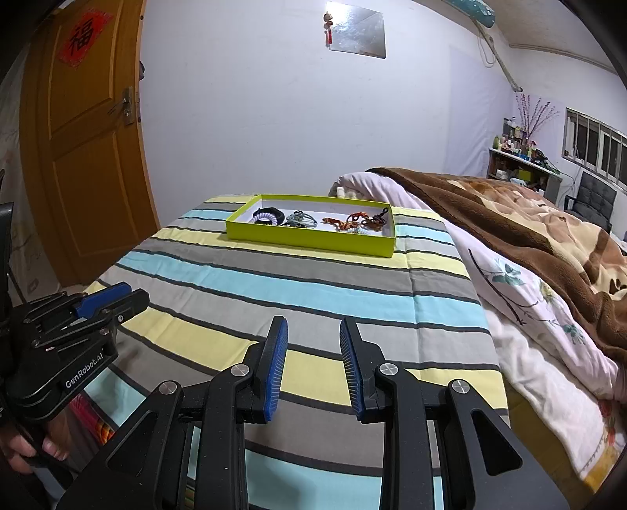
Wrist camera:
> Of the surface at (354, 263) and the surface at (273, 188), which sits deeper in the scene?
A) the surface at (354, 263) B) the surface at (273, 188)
B
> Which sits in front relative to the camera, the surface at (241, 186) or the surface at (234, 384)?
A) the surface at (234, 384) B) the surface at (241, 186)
A
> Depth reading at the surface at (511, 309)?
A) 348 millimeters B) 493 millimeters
A
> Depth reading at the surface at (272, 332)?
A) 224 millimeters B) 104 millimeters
B
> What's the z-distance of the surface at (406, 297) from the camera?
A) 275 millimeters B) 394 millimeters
A
